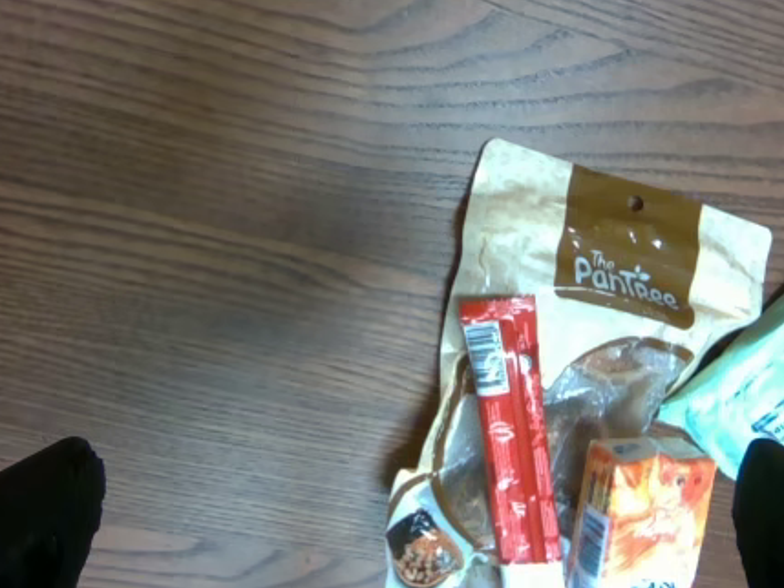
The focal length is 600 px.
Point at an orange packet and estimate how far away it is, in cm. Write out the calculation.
Location: (640, 523)
Endpoints: (580, 505), (704, 528)
Apparent span = sqrt((704 - 580)**2 + (528 - 505)**2) = 126 px
Real span ~ 5.4 cm
Depth = focal length * real span / apparent span = 600 * 5.4 / 126 = 25.7 cm
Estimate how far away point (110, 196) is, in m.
0.26
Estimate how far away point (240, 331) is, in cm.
27.8
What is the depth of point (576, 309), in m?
0.26
